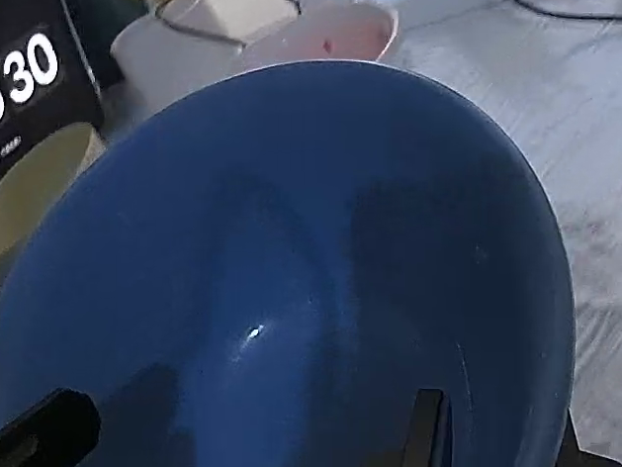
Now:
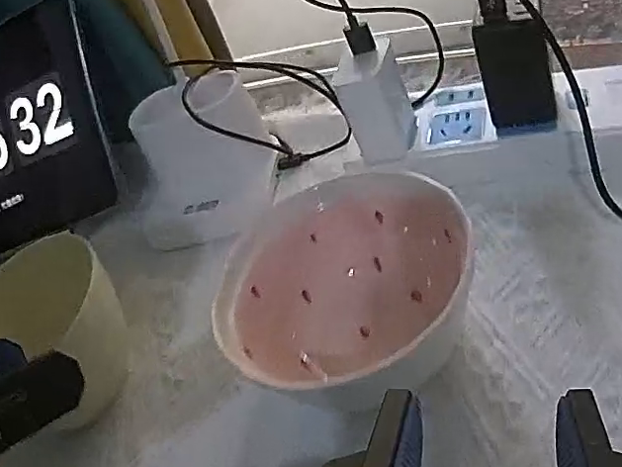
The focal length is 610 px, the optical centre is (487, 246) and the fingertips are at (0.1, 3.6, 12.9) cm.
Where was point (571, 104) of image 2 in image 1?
out of view
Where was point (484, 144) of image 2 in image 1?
out of view
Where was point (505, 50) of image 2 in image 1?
out of view
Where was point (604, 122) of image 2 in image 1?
out of view
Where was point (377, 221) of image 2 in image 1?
[326, 51]
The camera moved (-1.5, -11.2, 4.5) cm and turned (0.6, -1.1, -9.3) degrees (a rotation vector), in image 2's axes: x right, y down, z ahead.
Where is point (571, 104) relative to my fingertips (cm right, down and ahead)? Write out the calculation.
Same point in image 1: out of view, so can't triangulate
Estimated depth ≈ 34.5 cm
Right of the camera ≈ 4.9 cm
Down from the camera ≈ -8.3 cm
Offset = (right, down, depth) − fingertips = (4.9, -8.3, 34.5) − (0.1, 3.6, 12.9) = (4.8, -11.9, 21.6) cm
Between the fingers? no
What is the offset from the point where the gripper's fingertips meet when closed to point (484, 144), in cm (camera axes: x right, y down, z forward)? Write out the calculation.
Same point in image 1: out of view, so can't triangulate
Estimated depth ≈ 33.9 cm
Right of the camera = (x − centre x) × depth ÷ focal length = (484 − 487) × 33.9 ÷ 610 = -0.2 cm
Down from the camera = (y − centre y) × depth ÷ focal length = (144 − 246) × 33.9 ÷ 610 = -5.7 cm
Offset = (right, down, depth) − fingertips = (-0.2, -5.7, 33.9) − (0.1, 3.6, 12.9) = (-0.3, -9.3, 21.0) cm
Between the fingers? no
